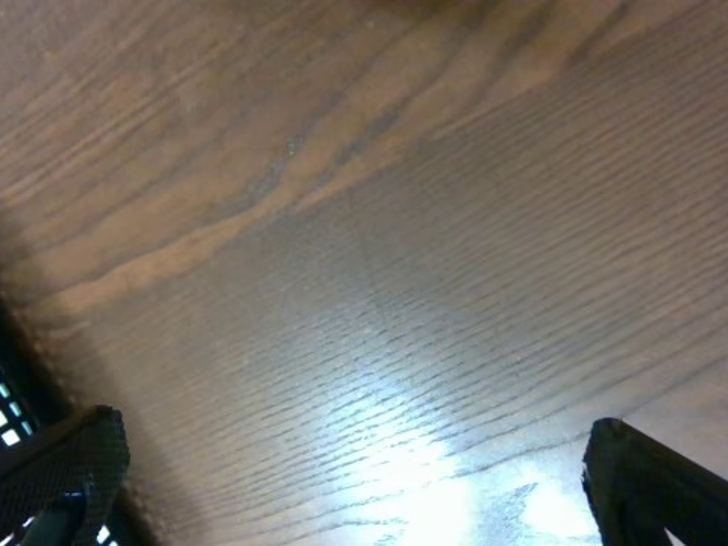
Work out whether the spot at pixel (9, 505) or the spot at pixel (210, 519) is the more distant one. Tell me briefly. The spot at pixel (210, 519) is farther.
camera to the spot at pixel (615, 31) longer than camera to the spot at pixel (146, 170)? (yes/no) no
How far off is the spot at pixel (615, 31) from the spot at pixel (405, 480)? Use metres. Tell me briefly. I'd say 0.241 m.
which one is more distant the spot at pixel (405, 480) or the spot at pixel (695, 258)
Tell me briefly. The spot at pixel (405, 480) is farther.
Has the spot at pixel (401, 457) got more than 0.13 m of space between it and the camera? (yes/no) yes
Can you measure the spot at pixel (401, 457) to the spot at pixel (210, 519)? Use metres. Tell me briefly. ~0.126 m
